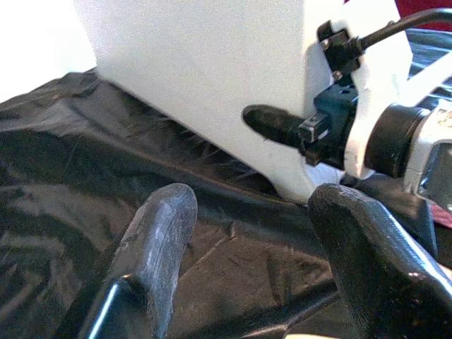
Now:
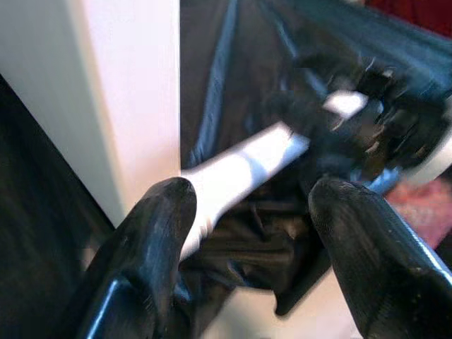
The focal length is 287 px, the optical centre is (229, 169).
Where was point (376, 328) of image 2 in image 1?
on the gripper
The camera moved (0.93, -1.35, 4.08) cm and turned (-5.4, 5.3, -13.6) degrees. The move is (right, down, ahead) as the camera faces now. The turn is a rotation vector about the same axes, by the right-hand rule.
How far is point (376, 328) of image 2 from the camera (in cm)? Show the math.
Same point in image 1: it moves with the camera, so can't triangulate
Depth: about 6.5 cm
